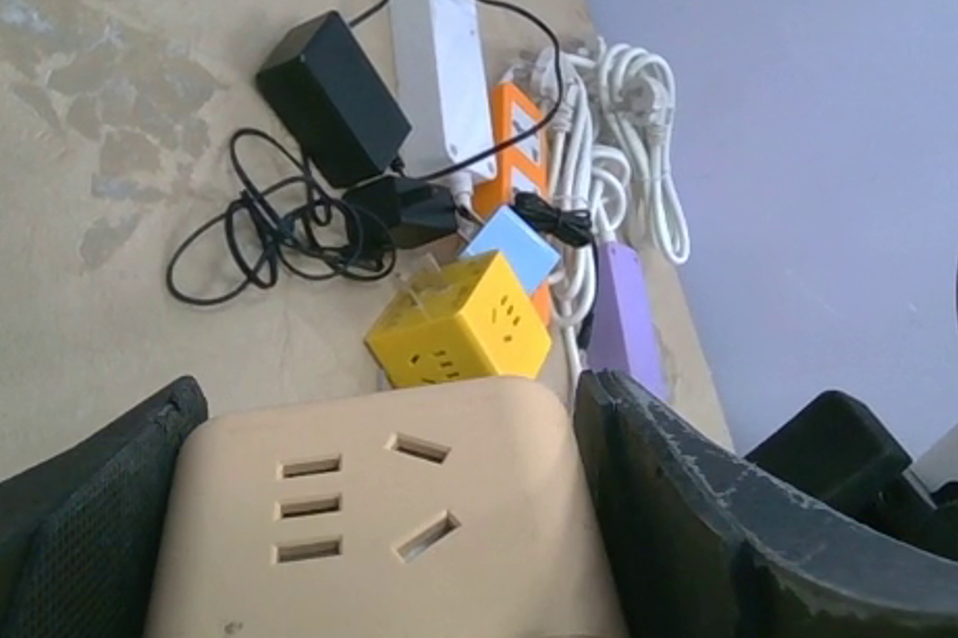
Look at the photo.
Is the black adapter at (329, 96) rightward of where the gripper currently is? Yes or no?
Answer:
No
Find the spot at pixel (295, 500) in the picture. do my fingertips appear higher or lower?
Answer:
In the picture, the fingertips appear higher than the spot at pixel (295, 500).
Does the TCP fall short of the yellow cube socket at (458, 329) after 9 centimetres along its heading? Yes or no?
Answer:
Yes
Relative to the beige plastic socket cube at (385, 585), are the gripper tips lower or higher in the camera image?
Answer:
In the camera image, the gripper tips appear higher than the beige plastic socket cube at (385, 585).
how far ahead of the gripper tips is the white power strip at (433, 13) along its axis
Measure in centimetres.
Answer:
Around 35.8 centimetres forward.
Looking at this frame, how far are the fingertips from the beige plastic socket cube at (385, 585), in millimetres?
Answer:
Around 53 millimetres to the beige plastic socket cube at (385, 585).
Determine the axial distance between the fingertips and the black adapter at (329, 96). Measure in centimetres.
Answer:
Roughly 24.1 centimetres ahead of the tips.
